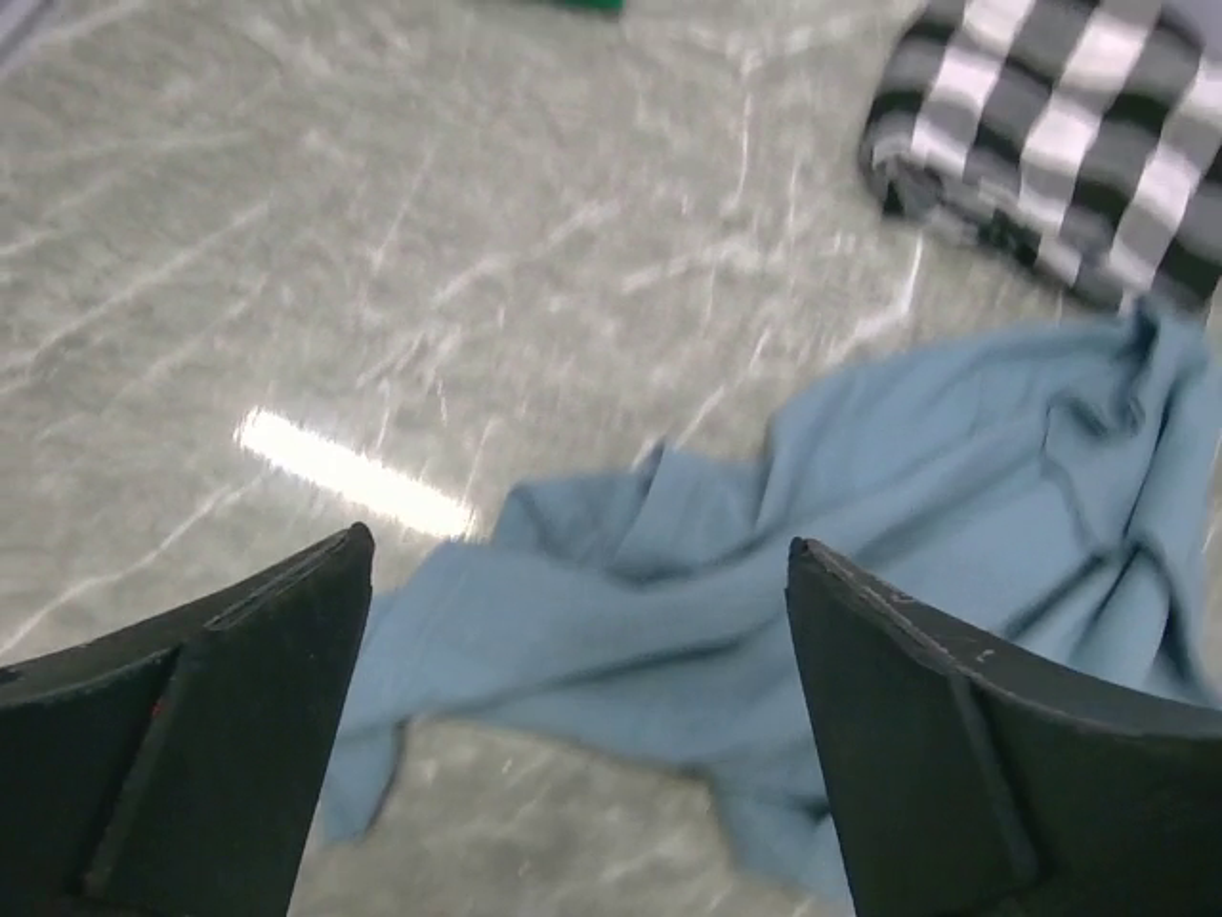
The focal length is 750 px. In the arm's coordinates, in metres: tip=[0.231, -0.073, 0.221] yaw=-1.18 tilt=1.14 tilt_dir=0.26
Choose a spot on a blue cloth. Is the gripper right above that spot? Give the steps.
Blue cloth: pixel (1016, 476)
Spot straight below the gripper: (467, 604)
Error right in the image ~ 0.315 m
Error up in the image ~ 0.082 m
Image right, in the arm's axes = (cos(yaw), sin(yaw)) = (cos(-1.18), sin(-1.18)) = (0.381, -0.925)
Image up, in the arm's axes = (-sin(yaw), cos(yaw)) = (0.925, 0.381)
Move = error right * image right + error up * image up = 0.315 * (0.381, -0.925) + 0.082 * (0.925, 0.381) = (0.196, -0.260) m
New position = tip + move = (0.231, -0.073) + (0.196, -0.260) = (0.427, -0.333) m
Distance to move = sqrt(0.196**2 + (-0.260)**2) = 0.326 m
Lined up (within 0.02 m)? 0.326 >= 0.02, so no
